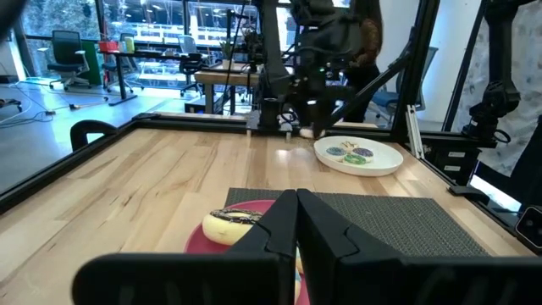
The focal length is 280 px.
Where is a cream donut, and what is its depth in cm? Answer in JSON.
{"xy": [226, 224], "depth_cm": 29.3}
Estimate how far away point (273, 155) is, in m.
0.63
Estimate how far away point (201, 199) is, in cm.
43.8
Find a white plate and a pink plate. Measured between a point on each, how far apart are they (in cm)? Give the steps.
White plate: at (367, 169), depth ≈ 53.0 cm
Pink plate: at (200, 245), depth ≈ 31.1 cm
Difference across the image ≈ 27.7 cm
Depth difference = 53.0 - 31.1 = 21.9 cm
Distance = sqrt(difference across the image^2 + depth difference^2) = sqrt(27.7^2 + 21.9^2) = 35.3 cm
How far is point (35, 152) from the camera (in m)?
2.60
